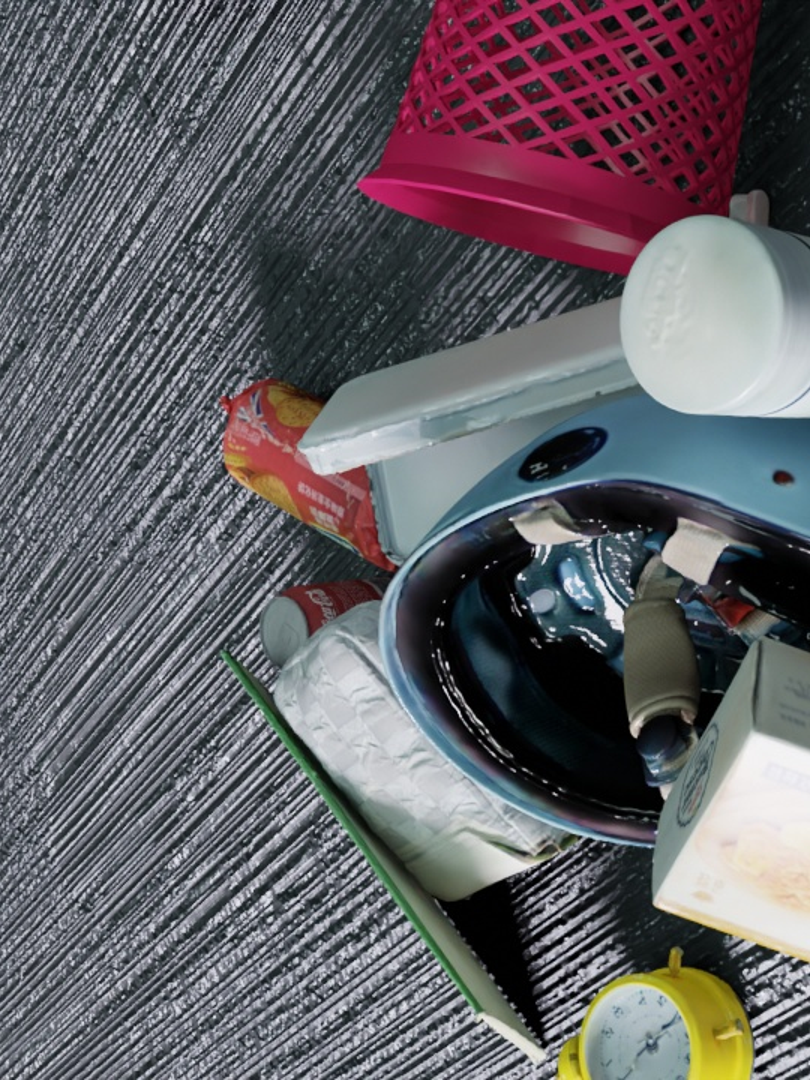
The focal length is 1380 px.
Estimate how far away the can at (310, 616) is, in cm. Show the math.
Edges: (267, 656), (375, 583)
Actual size ≈ 7.9 cm
Size in pixels = √((375 − 267)² + (656 − 583)²) = 130 px
Depth = focal length × actual size ÷ size in pixels = 1380 × 7.9 ÷ 130 = 83.9 cm
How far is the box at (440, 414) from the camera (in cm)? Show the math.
Edges: (371, 485), (618, 299)
Actual size ≈ 16.3 cm
Size in pixels = √((618 − 371)² + (485 − 299)²) = 309 px
Depth = focal length × actual size ÷ size in pixels = 1380 × 16.3 ÷ 309 = 72.8 cm
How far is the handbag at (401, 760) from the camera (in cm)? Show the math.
Edges: (316, 632), (515, 875)
Actual size ≈ 17.3 cm
Size in pixels = √((515 − 316)² + (875 − 632)²) = 314 px
Depth = focal length × actual size ÷ size in pixels = 1380 × 17.3 ÷ 314 = 76.0 cm
